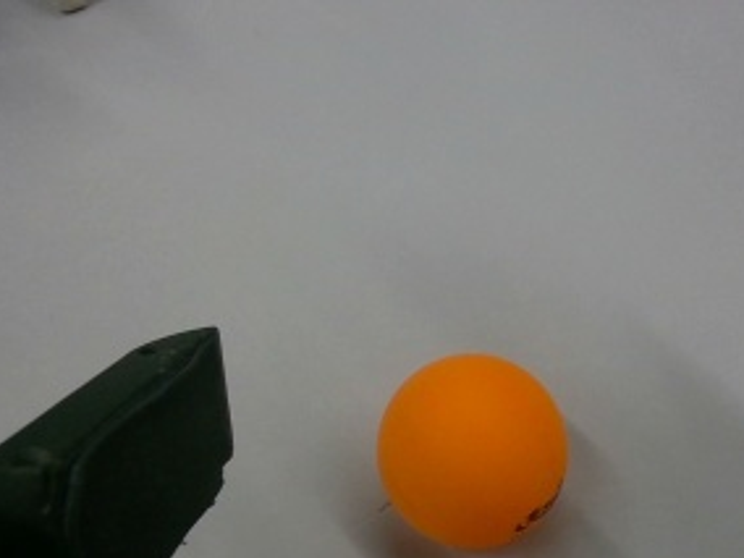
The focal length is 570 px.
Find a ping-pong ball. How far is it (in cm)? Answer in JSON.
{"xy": [472, 436], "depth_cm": 10.5}
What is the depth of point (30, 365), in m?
0.154
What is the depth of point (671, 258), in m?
0.173
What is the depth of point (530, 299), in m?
0.165
